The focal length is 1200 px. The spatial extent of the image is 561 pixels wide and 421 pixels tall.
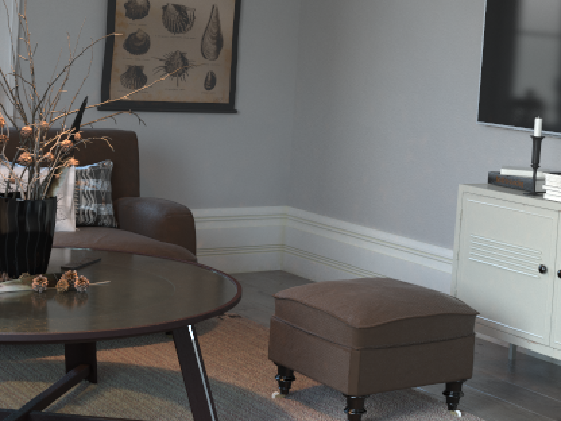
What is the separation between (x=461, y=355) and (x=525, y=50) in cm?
160

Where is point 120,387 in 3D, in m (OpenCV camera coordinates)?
(-0.56, 0.62, 4.44)

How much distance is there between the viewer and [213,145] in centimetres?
652

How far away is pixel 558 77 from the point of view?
4957mm

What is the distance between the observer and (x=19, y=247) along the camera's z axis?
3751mm

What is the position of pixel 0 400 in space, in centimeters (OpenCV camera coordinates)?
(-93, 63, 425)

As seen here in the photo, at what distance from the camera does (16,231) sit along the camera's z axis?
3.74 metres

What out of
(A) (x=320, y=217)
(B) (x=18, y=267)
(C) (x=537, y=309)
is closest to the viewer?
(B) (x=18, y=267)

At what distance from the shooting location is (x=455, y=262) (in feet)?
15.9

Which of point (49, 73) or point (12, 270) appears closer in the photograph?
point (12, 270)

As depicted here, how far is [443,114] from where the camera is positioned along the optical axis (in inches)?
223

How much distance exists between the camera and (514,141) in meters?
5.26

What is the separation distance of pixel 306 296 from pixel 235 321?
1349mm

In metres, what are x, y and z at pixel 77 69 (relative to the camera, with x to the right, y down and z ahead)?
(-0.99, -0.70, 6.05)

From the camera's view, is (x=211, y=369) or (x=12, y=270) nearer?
(x=12, y=270)

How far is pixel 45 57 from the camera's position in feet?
19.5

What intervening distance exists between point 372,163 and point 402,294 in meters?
2.06

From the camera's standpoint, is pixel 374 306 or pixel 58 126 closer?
pixel 374 306

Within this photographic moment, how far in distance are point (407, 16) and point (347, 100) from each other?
2.14 feet

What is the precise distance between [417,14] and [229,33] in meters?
1.12

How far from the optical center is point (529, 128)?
16.8 feet

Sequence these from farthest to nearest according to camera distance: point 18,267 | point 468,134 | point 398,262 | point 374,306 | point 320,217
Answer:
point 320,217, point 398,262, point 468,134, point 374,306, point 18,267

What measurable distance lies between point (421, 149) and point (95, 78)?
167cm
